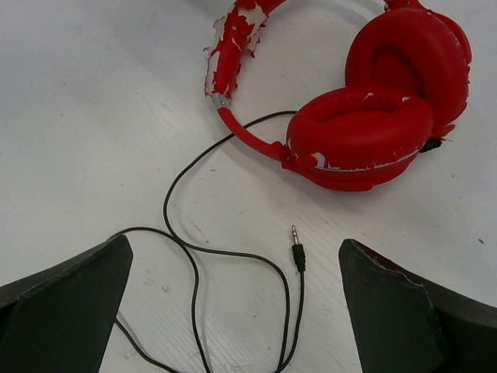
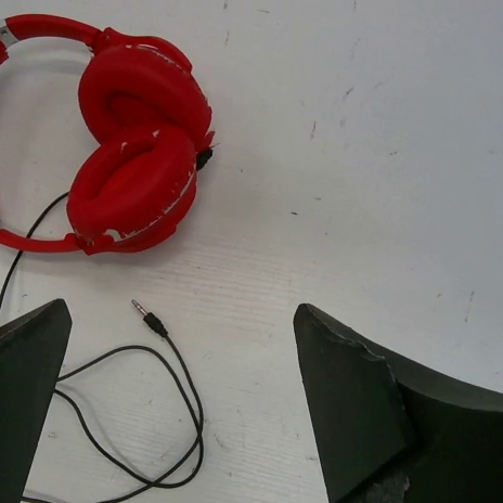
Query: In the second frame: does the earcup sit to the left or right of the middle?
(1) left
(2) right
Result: (1) left
